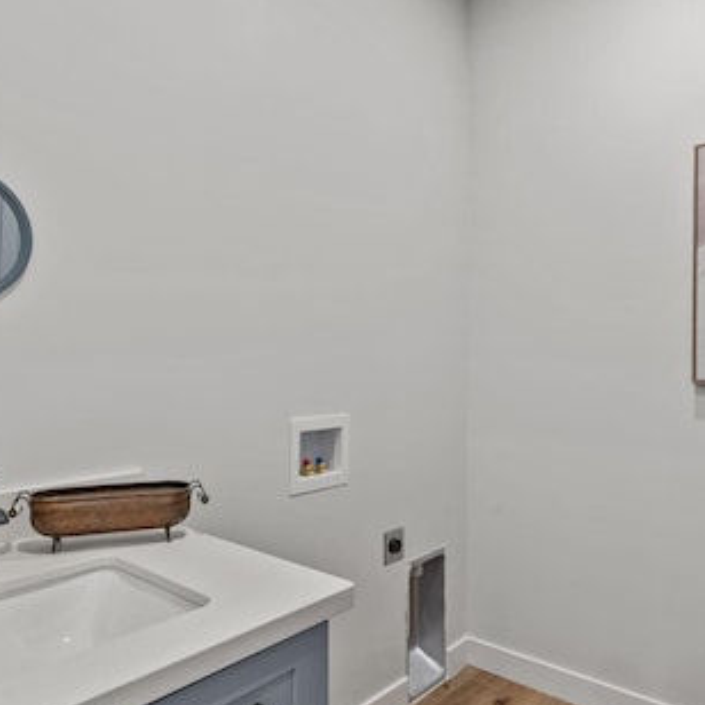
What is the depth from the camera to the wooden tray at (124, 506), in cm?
129.3
